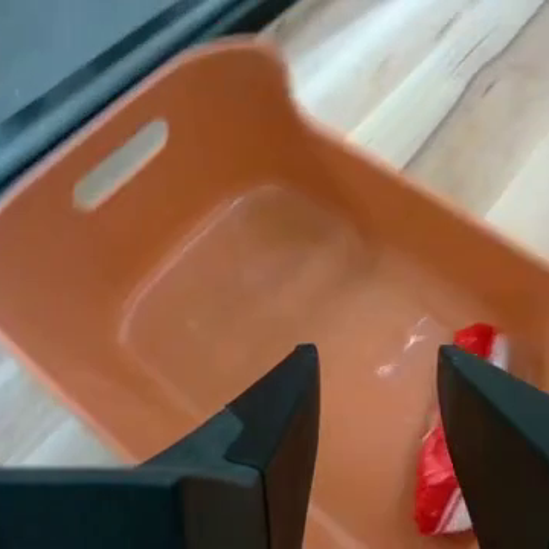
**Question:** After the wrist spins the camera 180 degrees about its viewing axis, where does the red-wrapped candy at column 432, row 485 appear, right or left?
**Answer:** left

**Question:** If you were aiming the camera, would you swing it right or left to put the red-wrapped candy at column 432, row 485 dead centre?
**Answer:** right

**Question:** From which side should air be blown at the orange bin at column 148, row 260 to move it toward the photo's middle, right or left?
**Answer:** left

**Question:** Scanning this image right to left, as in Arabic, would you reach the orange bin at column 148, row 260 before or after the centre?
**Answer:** after

